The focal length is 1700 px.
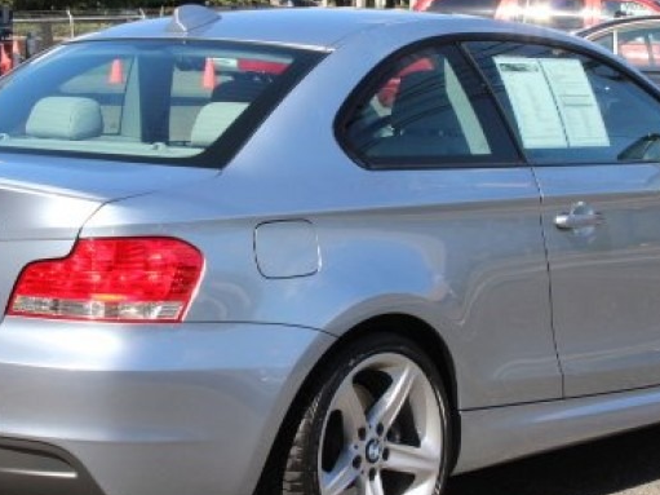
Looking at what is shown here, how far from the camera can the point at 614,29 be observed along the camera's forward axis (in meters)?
16.3

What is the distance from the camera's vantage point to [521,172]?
17.8 ft

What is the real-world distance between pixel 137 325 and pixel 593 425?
6.27 ft

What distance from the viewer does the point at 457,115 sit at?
5.40 m

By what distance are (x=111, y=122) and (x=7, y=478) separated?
1.27m

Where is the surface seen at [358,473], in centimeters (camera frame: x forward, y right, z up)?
(488, 8, -65)

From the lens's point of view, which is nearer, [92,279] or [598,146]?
[92,279]

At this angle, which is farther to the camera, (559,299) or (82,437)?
(559,299)

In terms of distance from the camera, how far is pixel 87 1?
7073 cm

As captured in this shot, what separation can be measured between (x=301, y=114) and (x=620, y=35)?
11.8 metres

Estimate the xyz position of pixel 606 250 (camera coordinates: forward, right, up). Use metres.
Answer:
(5.63, 0.91, -0.01)

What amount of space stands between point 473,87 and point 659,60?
10.9 metres

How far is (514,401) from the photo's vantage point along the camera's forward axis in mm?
5333

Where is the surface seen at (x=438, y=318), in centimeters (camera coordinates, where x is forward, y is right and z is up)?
(498, 32, -21)

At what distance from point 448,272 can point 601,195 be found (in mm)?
859

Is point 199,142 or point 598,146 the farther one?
point 598,146

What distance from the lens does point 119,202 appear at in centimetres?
439

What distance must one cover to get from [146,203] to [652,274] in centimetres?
213

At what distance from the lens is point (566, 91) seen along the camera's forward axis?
5.84 metres

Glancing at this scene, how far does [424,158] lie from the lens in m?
5.18

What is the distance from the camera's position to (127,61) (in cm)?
546
